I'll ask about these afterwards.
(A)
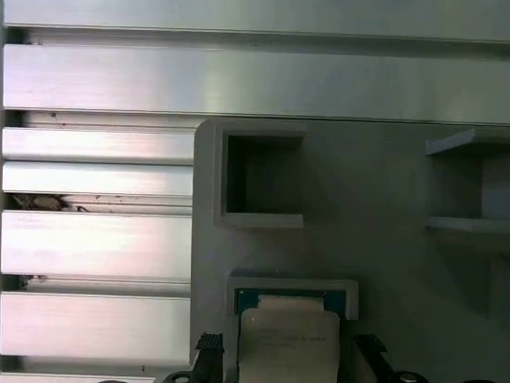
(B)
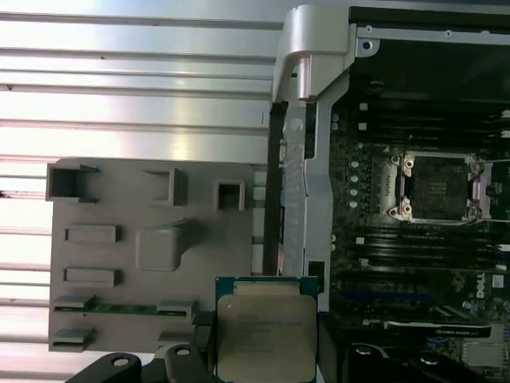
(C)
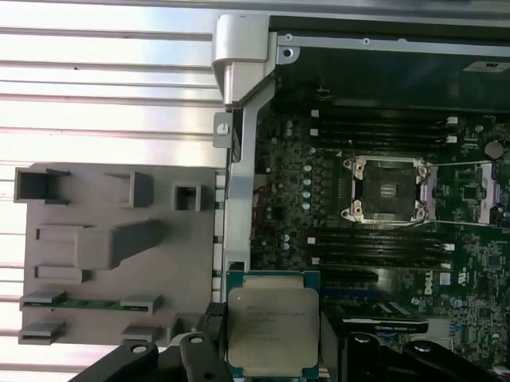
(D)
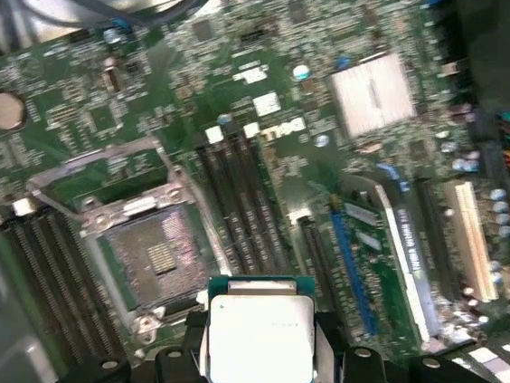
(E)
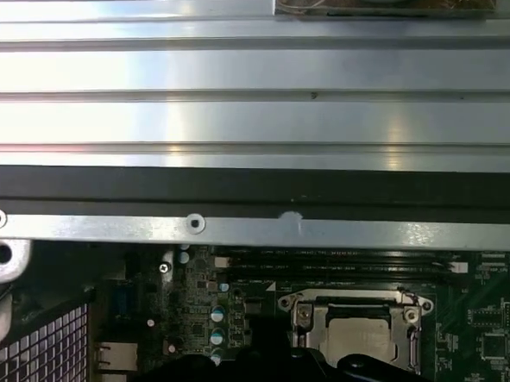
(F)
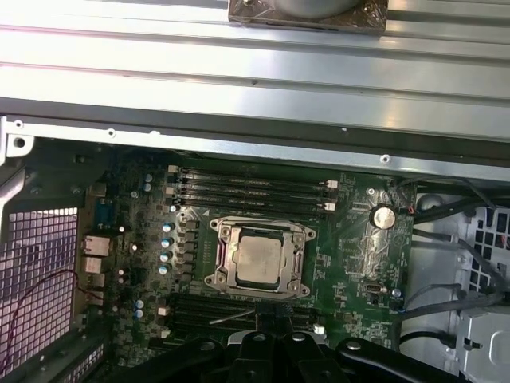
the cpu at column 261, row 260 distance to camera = 303 mm
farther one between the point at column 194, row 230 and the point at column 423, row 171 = the point at column 194, row 230
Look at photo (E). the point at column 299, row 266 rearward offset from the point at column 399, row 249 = 148 mm
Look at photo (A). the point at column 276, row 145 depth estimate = 160 mm
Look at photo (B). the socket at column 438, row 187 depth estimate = 365 mm
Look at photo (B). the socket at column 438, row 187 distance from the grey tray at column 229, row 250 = 231 mm
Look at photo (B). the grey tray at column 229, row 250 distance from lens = 372 mm
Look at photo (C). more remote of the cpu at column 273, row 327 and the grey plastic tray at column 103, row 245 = the grey plastic tray
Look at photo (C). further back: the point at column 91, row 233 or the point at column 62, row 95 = the point at column 62, row 95
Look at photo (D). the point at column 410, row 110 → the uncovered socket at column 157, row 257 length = 185 mm
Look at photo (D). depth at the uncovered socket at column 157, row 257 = 223 mm
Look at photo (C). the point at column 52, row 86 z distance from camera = 372 mm
